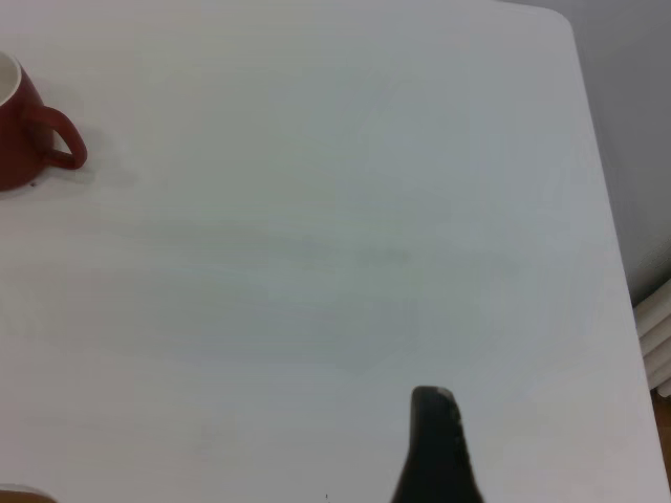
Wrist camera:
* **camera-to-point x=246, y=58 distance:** 25 inches
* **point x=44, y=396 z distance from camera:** 18 inches
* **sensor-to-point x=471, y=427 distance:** 19 inches
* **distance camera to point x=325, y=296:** 20 inches
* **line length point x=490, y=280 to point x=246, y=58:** 13 inches
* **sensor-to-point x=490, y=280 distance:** 21 inches
